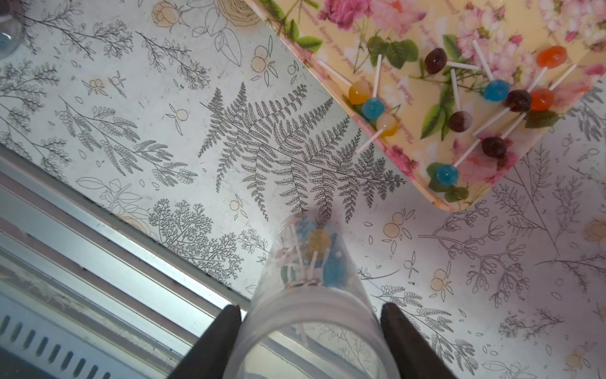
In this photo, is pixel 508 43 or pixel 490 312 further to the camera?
pixel 490 312

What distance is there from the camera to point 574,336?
0.20m

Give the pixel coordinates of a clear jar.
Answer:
[340,296]

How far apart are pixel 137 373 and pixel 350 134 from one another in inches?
9.88

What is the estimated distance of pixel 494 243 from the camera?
7.46 inches

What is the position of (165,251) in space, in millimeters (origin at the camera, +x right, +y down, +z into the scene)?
(-110, 46, 195)

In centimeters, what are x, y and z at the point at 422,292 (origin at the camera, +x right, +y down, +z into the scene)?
(9.9, 7.9, 19.5)

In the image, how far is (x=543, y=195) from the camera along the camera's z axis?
0.604 feet

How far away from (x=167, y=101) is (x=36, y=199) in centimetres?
12.6

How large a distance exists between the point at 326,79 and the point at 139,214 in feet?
0.57

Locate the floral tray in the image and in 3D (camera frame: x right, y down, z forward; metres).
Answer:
(435,21), at (0.095, -0.112, 0.164)

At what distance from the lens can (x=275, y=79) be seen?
175 mm

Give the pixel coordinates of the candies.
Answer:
(319, 239)

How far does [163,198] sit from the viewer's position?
7.40 inches

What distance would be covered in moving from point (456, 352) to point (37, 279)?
34.7 centimetres

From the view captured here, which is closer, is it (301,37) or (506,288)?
(301,37)

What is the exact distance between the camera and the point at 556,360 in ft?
0.66

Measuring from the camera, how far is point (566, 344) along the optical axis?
7.88 inches

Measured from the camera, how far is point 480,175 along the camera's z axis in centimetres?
17.3
